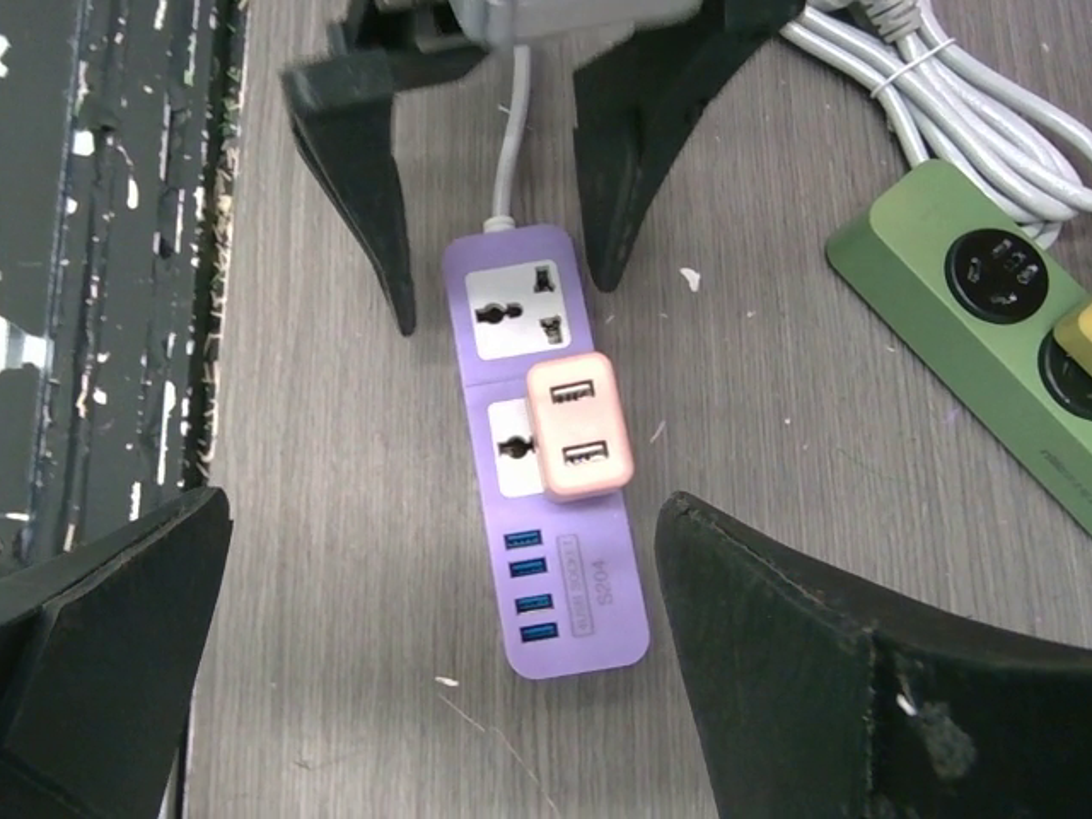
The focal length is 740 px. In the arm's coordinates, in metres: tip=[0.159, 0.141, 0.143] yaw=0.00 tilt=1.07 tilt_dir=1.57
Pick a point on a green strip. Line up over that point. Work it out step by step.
Green strip: pixel (999, 342)
Going straight down, the gripper lands at: (440, 534)
Error right in the image ≈ 0.196 m
Error up in the image ≈ 0.064 m
Image right, in the arm's axes = (cos(yaw), sin(yaw)) = (cos(0.00), sin(0.00)) = (1.000, 0.000)
Image up, in the arm's axes = (-sin(yaw), cos(yaw)) = (0.000, 1.000)
Move = error right × image right + error up × image up = 0.196 × (1.000, 0.000) + 0.064 × (0.000, 1.000) = (0.196, 0.064) m
Target = tip + move = (0.159, 0.141) + (0.196, 0.064) = (0.355, 0.205) m
Distance to move = √(0.196² + 0.064²) = 0.206 m
Already lined up (within 0.02 m)? 0.206 ≥ 0.02, so no
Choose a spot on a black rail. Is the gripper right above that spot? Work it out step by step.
Black rail: pixel (103, 256)
Going straight down, the gripper lands at: (440, 534)
Error right in the image ≈ -0.142 m
Error up in the image ≈ 0.115 m
Image right, in the arm's axes = (cos(yaw), sin(yaw)) = (cos(0.00), sin(0.00)) = (1.000, 0.000)
Image up, in the arm's axes = (-sin(yaw), cos(yaw)) = (0.000, 1.000)
Move = error right × image right + error up × image up = -0.142 × (1.000, 0.000) + 0.115 × (0.000, 1.000) = (-0.142, 0.115) m
Target = tip + move = (0.159, 0.141) + (-0.142, 0.115) = (0.017, 0.256) m
Distance to move = √((-0.142)² + 0.115²) = 0.183 m
Lined up (within 0.02 m)? 0.183 ≥ 0.02, so no
